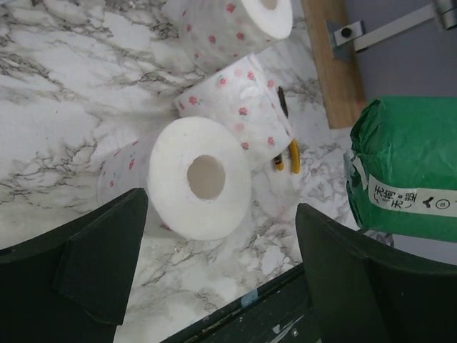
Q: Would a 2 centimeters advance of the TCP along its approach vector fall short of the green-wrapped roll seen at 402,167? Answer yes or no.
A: Yes.
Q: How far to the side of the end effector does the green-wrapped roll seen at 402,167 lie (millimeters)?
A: About 118 millimeters right, I think.
